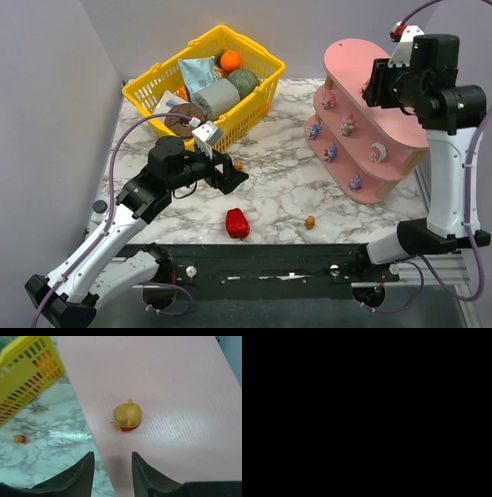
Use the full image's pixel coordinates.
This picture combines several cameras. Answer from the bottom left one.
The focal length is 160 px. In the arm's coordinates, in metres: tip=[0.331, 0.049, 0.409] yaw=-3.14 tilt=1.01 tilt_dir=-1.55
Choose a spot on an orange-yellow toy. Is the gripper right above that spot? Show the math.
Orange-yellow toy: pixel (127, 416)
Spot straight below the gripper: (115, 455)
Error right in the picture ≈ 0.014 m
Error up in the picture ≈ 0.034 m
Picture right, in the arm's axes = (cos(yaw), sin(yaw)) = (cos(-3.14), sin(-3.14)) = (-1.000, -0.002)
Picture up, in the arm's axes = (-sin(yaw), cos(yaw)) = (0.002, -1.000)
Move = error right × picture right + error up × picture up = 0.014 × (-1.000, -0.002) + 0.034 × (0.002, -1.000) = (-0.014, -0.034) m
Goal = tip + move = (0.331, 0.049) + (-0.014, -0.034) = (0.317, 0.015) m
Length of the move = √((-0.014)² + (-0.034)²) = 0.037 m
Lined up (within 0.02 m)? 0.037 ≥ 0.02, so no
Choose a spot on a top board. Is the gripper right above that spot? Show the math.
Top board: pixel (171, 389)
Spot straight below the gripper: (115, 455)
Error right in the picture ≈ 0.066 m
Error up in the picture ≈ 0.075 m
Picture right, in the arm's axes = (cos(yaw), sin(yaw)) = (cos(-3.14), sin(-3.14)) = (-1.000, -0.002)
Picture up, in the arm's axes = (-sin(yaw), cos(yaw)) = (0.002, -1.000)
Move = error right × picture right + error up × picture up = 0.066 × (-1.000, -0.002) + 0.075 × (0.002, -1.000) = (-0.066, -0.075) m
Goal = tip + move = (0.331, 0.049) + (-0.066, -0.075) = (0.265, -0.026) m
Length of the move = √((-0.066)² + (-0.075)²) = 0.100 m
Lined up (within 0.02 m)? 0.100 ≥ 0.02, so no
